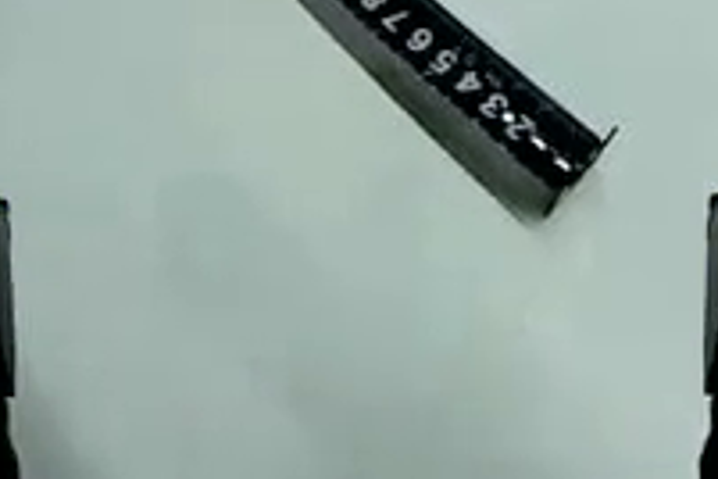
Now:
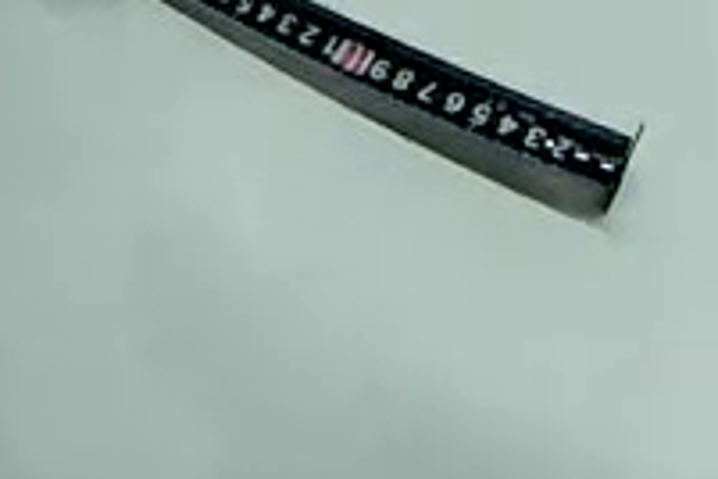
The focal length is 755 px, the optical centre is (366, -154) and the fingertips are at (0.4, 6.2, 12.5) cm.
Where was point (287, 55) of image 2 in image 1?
out of view
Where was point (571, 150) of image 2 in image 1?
[528, 132]
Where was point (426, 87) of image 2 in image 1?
[396, 14]
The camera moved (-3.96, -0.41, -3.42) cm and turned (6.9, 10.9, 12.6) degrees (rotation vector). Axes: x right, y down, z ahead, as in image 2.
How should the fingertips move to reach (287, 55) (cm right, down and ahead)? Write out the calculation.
Match in image 1: out of view, so can't triangulate
Estimated depth ~ 26.8 cm
Right of the camera ~ -2.9 cm
Down from the camera ~ 7.6 cm
Offset = (right, down, depth) - fingertips = (-2.9, 7.6, 26.8) - (0.4, 6.2, 12.5) = (-3.3, 1.4, 14.3) cm
Is that point where the fingertips would close? no
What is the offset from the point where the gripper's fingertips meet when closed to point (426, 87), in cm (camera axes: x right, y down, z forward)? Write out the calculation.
Match in image 1: (396, 14)
Lens distortion: small
Without the rotation = (396, 14) rotated by (-6.9, -10.9, -12.6) degrees = (299, 118)
Disparity in x = 299 - 426 = -127 px
Pixels from centre = 299 - 366 = -67 px
Depth = (focal length * move right - pixels from centre * move ahead) / disparity = (755 * (-3.96) - (-67) * (-3.42)) / (-127) = (-2989.8 - 229.14) / (-127) = -3218.94 / (-127) = 25.3 cm
Right of the camera ~ 2.1 cm
Down from the camera ~ 8.4 cm
Offset = (right, down, depth) - fingertips = (2.1, 8.4, 25.3) - (0.4, 6.2, 12.5) = (1.7, 2.2, 12.8) cm
Is that point where the fingertips would close? no
